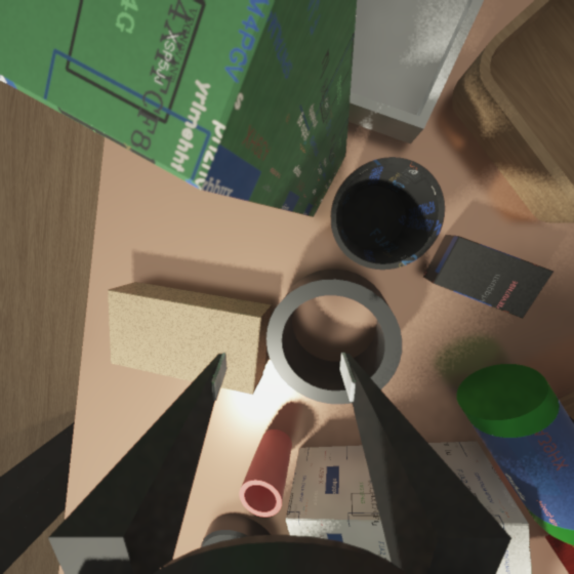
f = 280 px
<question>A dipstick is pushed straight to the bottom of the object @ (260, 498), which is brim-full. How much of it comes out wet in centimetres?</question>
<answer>5 cm</answer>
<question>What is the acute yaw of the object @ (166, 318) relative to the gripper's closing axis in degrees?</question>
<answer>6 deg</answer>
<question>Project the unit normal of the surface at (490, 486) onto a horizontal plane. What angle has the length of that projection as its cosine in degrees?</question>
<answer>0 deg</answer>
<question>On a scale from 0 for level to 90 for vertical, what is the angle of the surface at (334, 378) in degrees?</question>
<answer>90 deg</answer>
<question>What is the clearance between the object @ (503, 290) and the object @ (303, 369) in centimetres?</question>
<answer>3 cm</answer>
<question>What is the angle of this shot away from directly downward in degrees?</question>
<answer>17 deg</answer>
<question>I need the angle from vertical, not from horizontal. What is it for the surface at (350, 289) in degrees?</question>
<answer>89 deg</answer>
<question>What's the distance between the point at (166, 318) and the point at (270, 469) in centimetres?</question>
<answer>16 cm</answer>
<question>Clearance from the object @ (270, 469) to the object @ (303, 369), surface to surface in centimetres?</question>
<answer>8 cm</answer>
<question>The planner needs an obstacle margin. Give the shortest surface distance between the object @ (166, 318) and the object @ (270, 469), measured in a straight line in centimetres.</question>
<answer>6 cm</answer>
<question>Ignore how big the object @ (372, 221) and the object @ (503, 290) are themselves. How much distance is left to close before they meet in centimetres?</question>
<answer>3 cm</answer>
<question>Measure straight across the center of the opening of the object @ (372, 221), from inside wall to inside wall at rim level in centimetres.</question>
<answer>6 cm</answer>
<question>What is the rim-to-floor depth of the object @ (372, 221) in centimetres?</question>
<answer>7 cm</answer>
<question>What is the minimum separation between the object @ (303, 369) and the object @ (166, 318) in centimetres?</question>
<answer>1 cm</answer>
